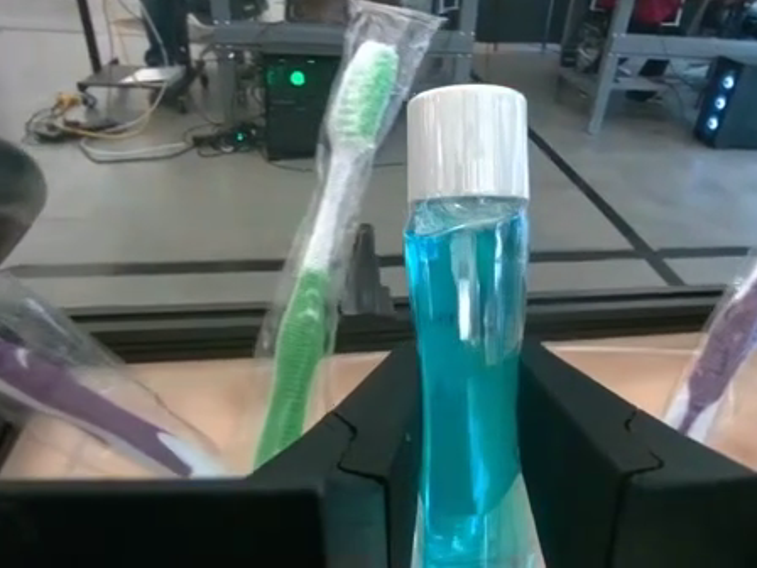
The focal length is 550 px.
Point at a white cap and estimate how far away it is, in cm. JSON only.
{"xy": [467, 117], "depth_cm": 9.4}
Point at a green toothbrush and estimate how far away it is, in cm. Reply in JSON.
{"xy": [360, 100], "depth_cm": 14.7}
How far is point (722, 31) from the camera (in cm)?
326.3
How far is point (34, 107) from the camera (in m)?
2.997
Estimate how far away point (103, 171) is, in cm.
253.9
